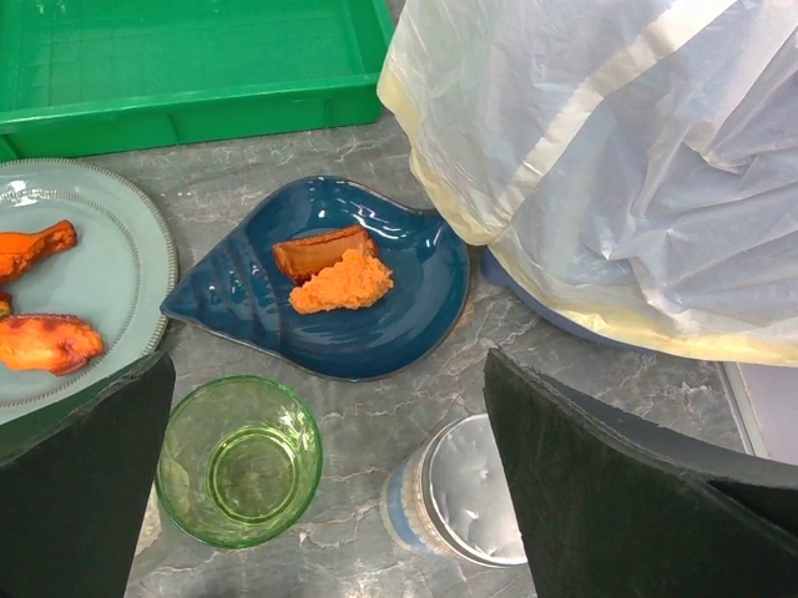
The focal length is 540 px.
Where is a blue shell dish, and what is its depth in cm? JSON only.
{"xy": [404, 268], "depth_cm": 39.2}
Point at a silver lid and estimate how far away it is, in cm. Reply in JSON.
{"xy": [460, 492], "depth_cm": 20.8}
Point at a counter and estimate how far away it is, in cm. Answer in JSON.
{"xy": [354, 386], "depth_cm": 37.5}
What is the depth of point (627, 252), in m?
0.247
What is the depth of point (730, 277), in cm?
23.2
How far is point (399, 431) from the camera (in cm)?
36.3
